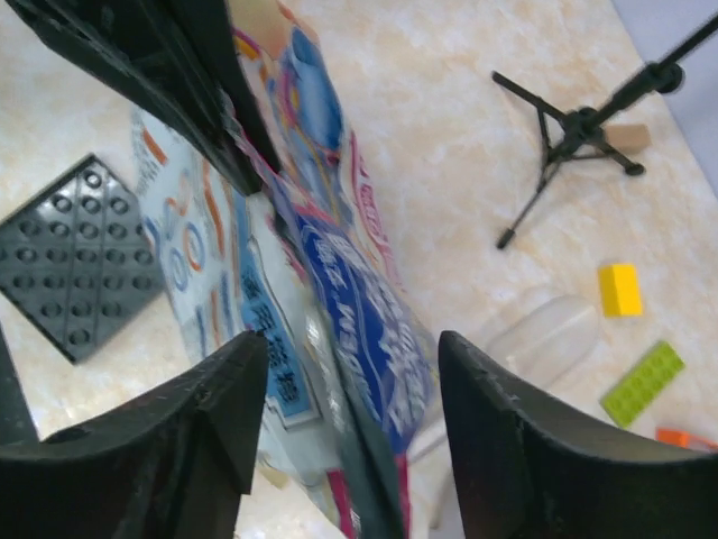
1. What is the distance between the camera and pixel (314, 484)?
A: 29.9cm B: 16.6cm
B
2. what's the real distance pixel (522, 348) to pixel (696, 195)
A: 30.2cm B: 46.3cm
A
3. Pixel (659, 309) vs pixel (522, 348), which is nearer the lens?
A: pixel (522, 348) B: pixel (659, 309)
A
4. Camera-wise, pixel (346, 454) or pixel (588, 194), which is closer?
A: pixel (346, 454) B: pixel (588, 194)
A
5. Camera-to-pixel (458, 439) range?
A: 11.9cm B: 5.5cm
A
6. For this image, determine the depth of pixel (696, 195).
A: 53.3cm B: 107.2cm C: 215.6cm D: 26.5cm
A
7. Next, the distance between pixel (458, 439) and pixel (346, 454).
A: 3.8cm B: 6.8cm C: 12.2cm
A
